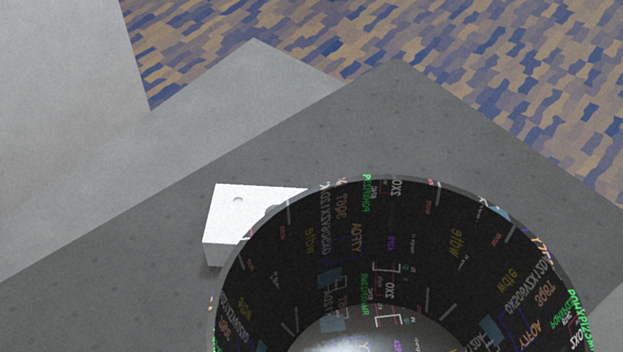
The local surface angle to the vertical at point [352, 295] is 16 degrees.
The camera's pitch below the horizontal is 49 degrees.
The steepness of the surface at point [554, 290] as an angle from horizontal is 85 degrees.
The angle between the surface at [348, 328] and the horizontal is 0 degrees.
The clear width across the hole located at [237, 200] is 0.9 centimeters.
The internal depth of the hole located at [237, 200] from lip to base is 0.4 centimeters.
